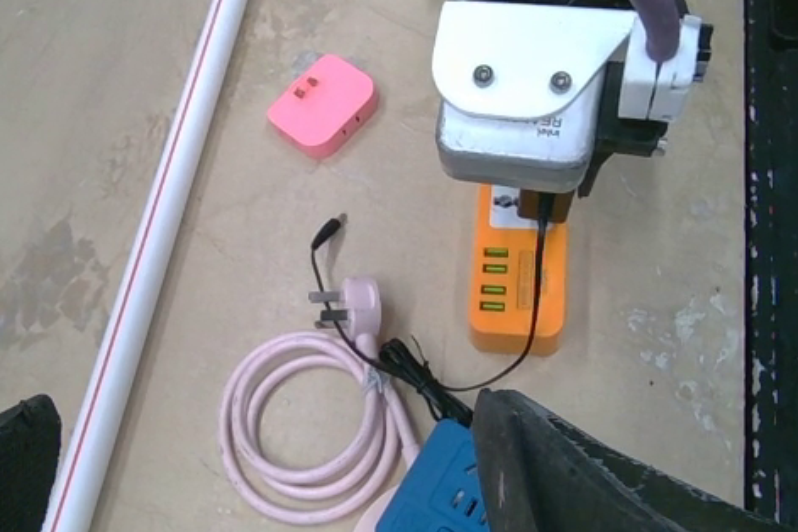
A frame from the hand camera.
Relative to the end effector, the orange power strip falls on the right.
The axial distance from the jaws to the orange power strip is 17.8 cm.
